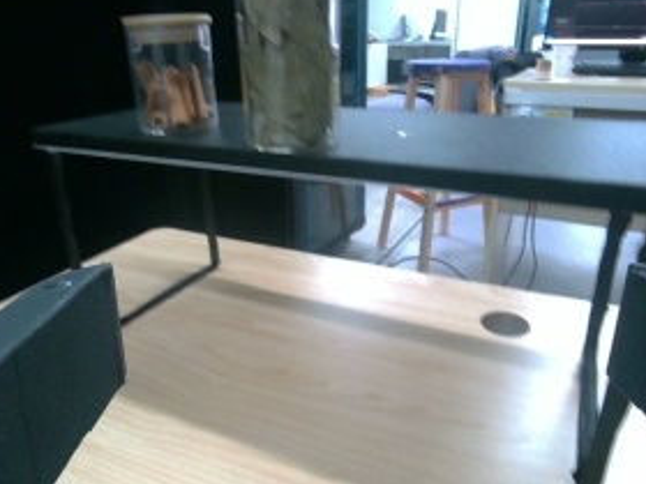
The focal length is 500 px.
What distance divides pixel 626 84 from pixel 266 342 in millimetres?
1349

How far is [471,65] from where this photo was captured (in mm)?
1749

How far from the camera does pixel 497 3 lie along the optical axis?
377.3 centimetres

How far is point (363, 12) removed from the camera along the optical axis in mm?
1894

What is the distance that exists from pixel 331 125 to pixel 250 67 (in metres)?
0.06

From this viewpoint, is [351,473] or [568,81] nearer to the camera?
[351,473]

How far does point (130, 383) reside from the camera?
1.393 ft

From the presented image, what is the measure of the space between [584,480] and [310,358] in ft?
0.75

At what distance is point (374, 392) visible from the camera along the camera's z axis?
401 millimetres

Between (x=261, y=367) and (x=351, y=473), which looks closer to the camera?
(x=351, y=473)

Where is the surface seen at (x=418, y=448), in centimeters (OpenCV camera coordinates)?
(6.6, 14.2, 34.3)

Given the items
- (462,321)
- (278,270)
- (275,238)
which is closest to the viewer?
(462,321)

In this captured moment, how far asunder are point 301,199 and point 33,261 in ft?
2.75

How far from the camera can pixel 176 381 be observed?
0.42m

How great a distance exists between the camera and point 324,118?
0.33 metres

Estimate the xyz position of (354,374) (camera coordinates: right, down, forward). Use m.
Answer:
(0.026, 0.112, 0.423)

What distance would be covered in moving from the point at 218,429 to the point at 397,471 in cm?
13.4

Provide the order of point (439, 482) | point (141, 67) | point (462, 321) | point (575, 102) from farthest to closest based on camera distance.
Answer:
point (575, 102) > point (462, 321) > point (141, 67) > point (439, 482)

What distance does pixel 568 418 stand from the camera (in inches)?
14.56

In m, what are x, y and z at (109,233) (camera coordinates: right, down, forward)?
(-0.636, -0.024, 1.497)

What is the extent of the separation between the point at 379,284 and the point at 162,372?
0.26 metres

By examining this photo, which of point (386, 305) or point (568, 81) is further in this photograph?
point (568, 81)

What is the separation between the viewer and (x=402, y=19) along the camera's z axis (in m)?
4.40
